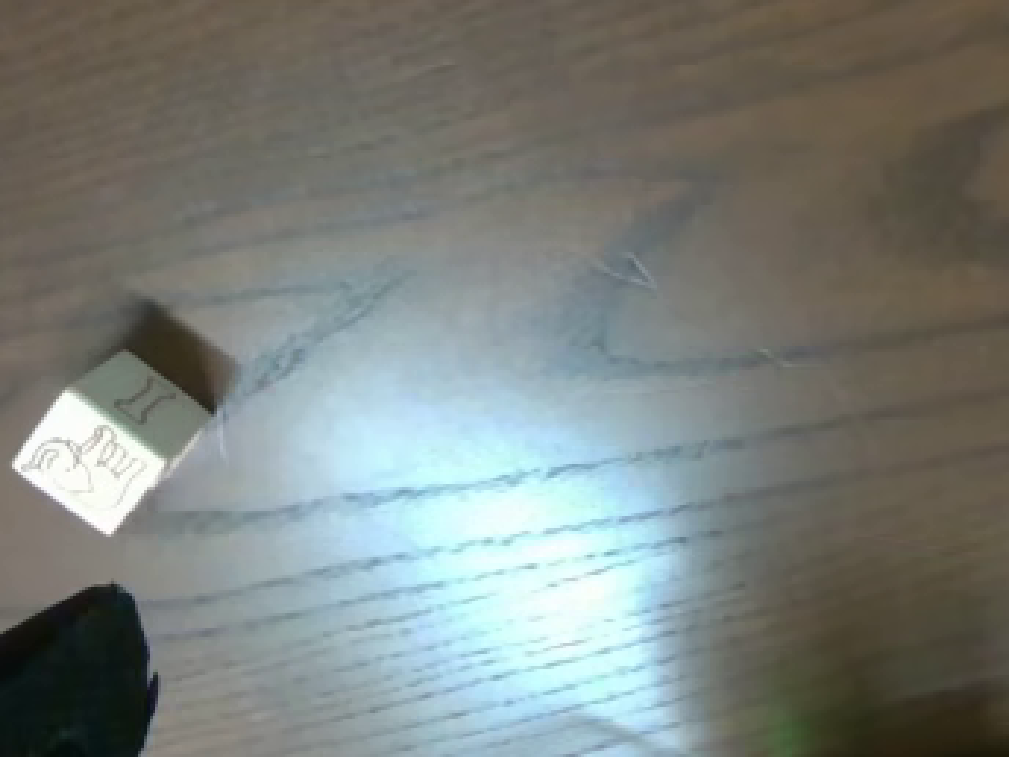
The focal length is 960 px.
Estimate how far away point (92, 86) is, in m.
0.240
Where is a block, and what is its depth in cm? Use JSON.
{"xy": [118, 429], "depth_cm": 23.5}
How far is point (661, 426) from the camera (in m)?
0.260
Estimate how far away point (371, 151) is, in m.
0.242
